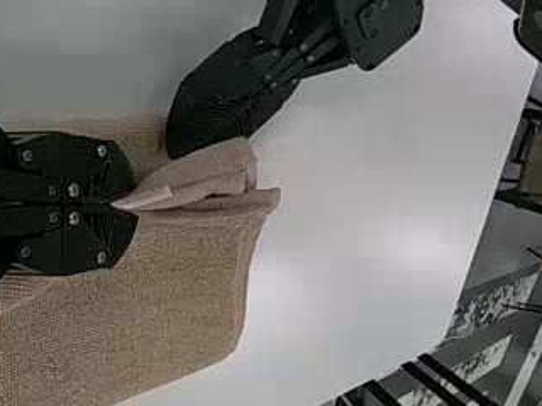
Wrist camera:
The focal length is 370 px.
Operator: Could you figure out which of point (116, 63) and point (227, 301) is farther away? Answer in a sentence.
Robot: Point (227, 301) sits farther back.
Operator: distance point (227, 301) and point (522, 288)
Use meters. Tell me briefly.
Robot: 3.819 meters
Operator: Depth check: is point (522, 288) in front of point (33, 303) from the camera's point of view? (Y/N)
Robot: N
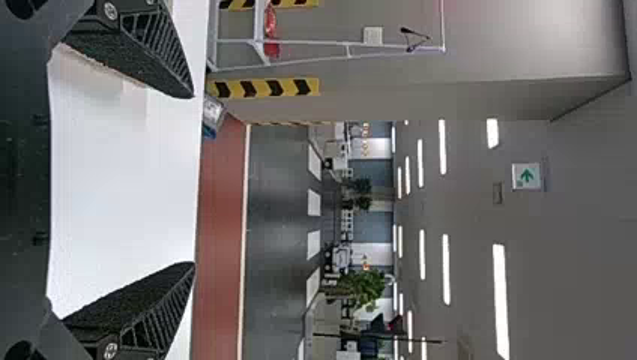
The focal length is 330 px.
Operator: Could you figure out which of point (493, 240) and point (604, 267) is farther away? Answer in a sentence.
Robot: Point (493, 240) sits farther back.
Operator: distance point (418, 47) and point (498, 114)
Use meters. Tell me briefly.
Robot: 1.181 meters
Operator: Depth check: is point (498, 114) in front of point (400, 330) from the camera's point of view? (Y/N)
Robot: Y
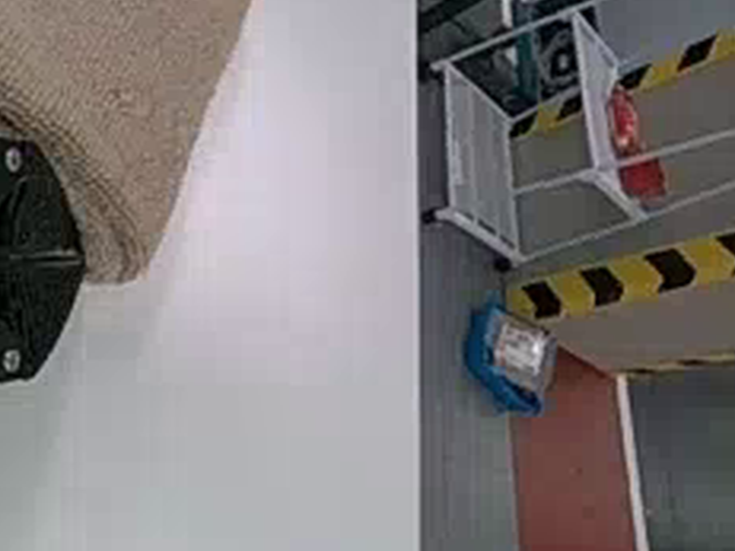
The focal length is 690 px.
Operator: Could you figure out which of point (692, 415) and point (596, 90) is farther away? Answer in a sentence.
Robot: Point (692, 415) sits farther back.
Operator: distance point (564, 313) and point (685, 237)
Use meters. Tell me briefly.
Robot: 0.409 meters
Operator: Depth check: is point (11, 422) in front of point (564, 313) from the camera's point of view? (Y/N)
Robot: Y
